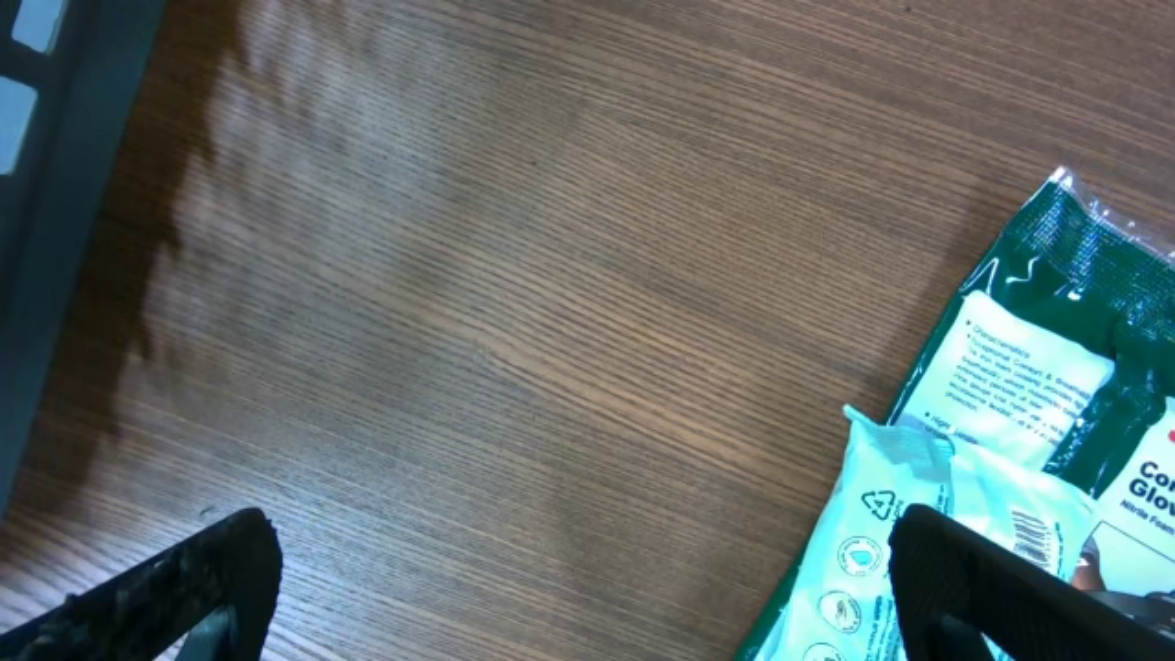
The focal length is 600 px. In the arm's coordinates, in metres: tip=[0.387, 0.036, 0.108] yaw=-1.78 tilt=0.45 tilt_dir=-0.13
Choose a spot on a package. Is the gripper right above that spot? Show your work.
Package: at (911, 467)
Spot straight below the gripper: (598, 425)
Gap right in the picture ~ 0.097 m
Gap up in the picture ~ -0.007 m
Picture right, in the arm's axes = (cos(yaw), sin(yaw)) = (cos(-1.78), sin(-1.78)) = (-0.208, -0.978)
Picture up, in the arm's axes = (-sin(yaw), cos(yaw)) = (0.978, -0.208)
Move = gap right * picture right + gap up * picture up = 0.097 * (-0.208, -0.978) + (-0.007) * (0.978, -0.208) = (-0.027, -0.093) m
Goal = tip + move = (0.387, 0.036) + (-0.027, -0.093) = (0.360, -0.057) m
Length of the move = sqrt((-0.027)**2 + (-0.093)**2) = 0.097 m
Lined up (within 0.02 m)? 0.097 >= 0.02, so no
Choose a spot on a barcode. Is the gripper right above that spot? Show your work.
Barcode: at (1034, 535)
Spot straight below the gripper: (598, 425)
Gap right in the picture ~ 0.136 m
Gap up in the picture ~ -0.027 m
Picture right, in the arm's axes = (cos(yaw), sin(yaw)) = (cos(-1.78), sin(-1.78)) = (-0.208, -0.978)
Picture up, in the arm's axes = (-sin(yaw), cos(yaw)) = (0.978, -0.208)
Move = gap right * picture right + gap up * picture up = 0.136 * (-0.208, -0.978) + (-0.027) * (0.978, -0.208) = (-0.055, -0.127) m
Goal = tip + move = (0.387, 0.036) + (-0.055, -0.127) = (0.332, -0.091) m
Length of the move = sqrt((-0.055)**2 + (-0.127)**2) = 0.138 m
Lined up (within 0.02 m)? 0.138 >= 0.02, so no
